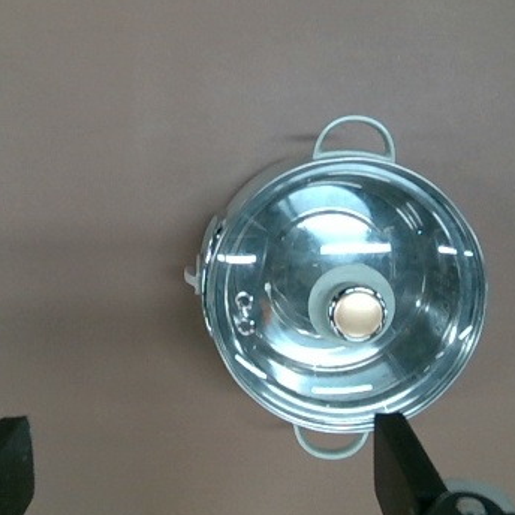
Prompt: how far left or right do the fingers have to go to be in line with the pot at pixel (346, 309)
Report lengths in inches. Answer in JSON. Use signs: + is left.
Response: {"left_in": -3.7}

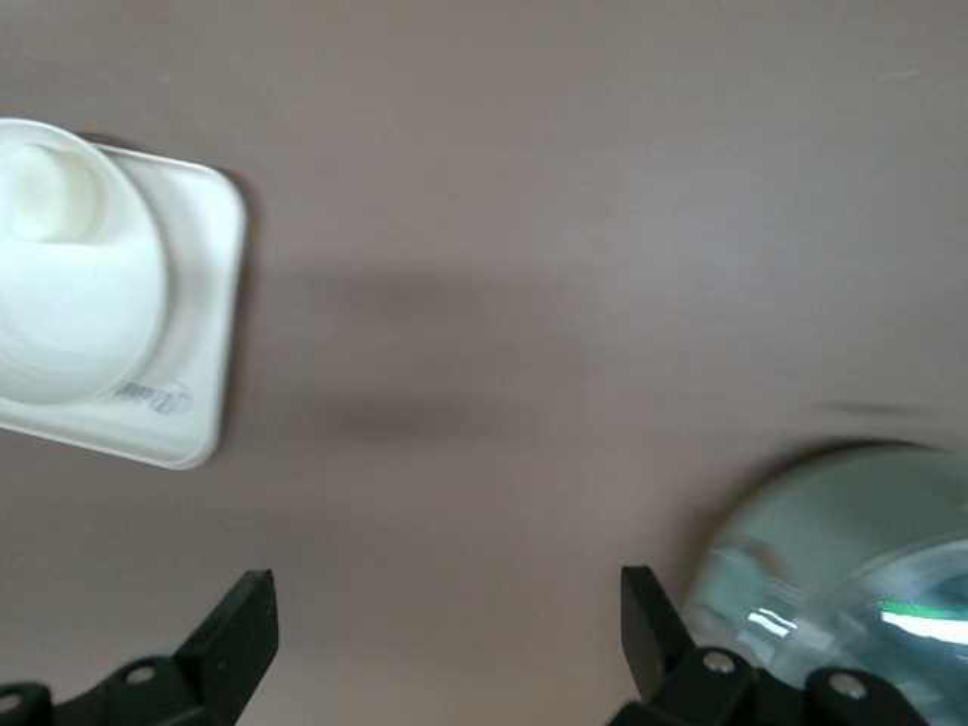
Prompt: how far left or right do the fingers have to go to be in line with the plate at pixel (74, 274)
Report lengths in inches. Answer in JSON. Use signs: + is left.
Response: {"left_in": 11.3}

